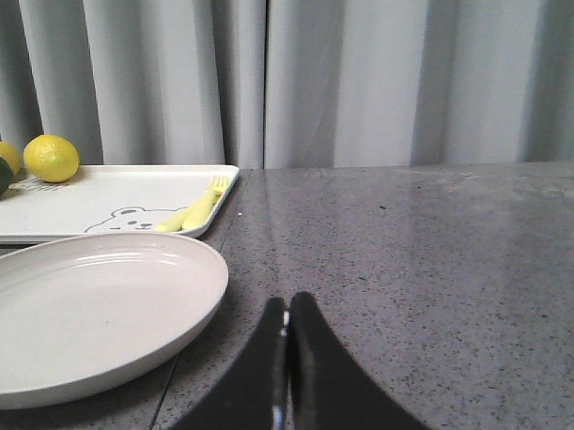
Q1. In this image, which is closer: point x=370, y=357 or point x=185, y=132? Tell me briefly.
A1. Point x=370, y=357 is nearer the lens.

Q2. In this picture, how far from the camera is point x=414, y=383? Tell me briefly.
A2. Somewhere near 257 millimeters.

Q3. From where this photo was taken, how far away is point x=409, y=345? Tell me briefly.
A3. Around 289 millimeters.

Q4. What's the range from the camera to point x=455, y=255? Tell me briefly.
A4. Around 405 millimeters.

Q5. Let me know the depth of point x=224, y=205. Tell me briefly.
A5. 556 millimeters or so.

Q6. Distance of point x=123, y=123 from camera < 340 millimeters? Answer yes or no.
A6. No

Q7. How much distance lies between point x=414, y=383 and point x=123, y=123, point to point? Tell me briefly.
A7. 604 millimeters or so.

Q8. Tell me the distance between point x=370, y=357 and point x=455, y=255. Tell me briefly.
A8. 167 millimeters or so.

